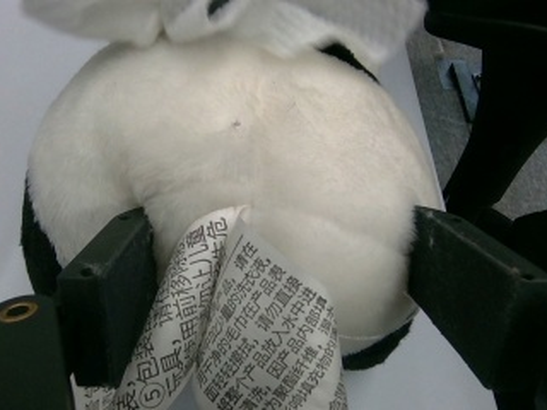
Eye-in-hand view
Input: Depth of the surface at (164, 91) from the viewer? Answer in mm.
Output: 109 mm.
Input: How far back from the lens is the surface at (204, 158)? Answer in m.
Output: 0.091 m.
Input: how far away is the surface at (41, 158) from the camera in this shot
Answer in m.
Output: 0.097 m.
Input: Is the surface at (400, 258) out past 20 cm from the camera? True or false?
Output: False.
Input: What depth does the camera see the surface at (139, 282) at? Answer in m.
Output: 0.080 m.
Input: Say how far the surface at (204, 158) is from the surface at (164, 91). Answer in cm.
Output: 3.3 cm.
